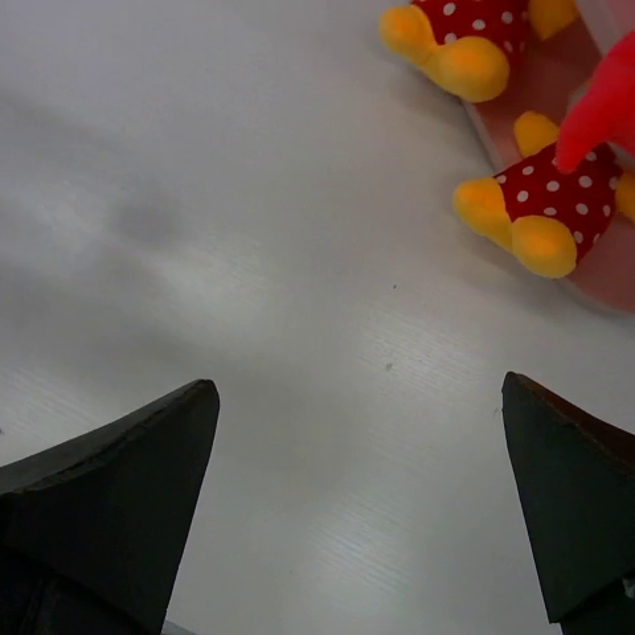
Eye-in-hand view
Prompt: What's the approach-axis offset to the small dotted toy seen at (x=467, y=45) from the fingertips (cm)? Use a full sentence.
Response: The small dotted toy seen at (x=467, y=45) lies ahead of the gripper tips, along the gripper axis, by 27.2 centimeters.

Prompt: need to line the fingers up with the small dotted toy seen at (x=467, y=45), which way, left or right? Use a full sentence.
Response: Horizontally, the small dotted toy seen at (x=467, y=45) is offset from the gripper to the right.

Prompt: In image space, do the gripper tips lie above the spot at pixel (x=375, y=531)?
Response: Yes.

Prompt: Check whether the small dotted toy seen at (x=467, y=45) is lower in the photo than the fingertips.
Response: No.

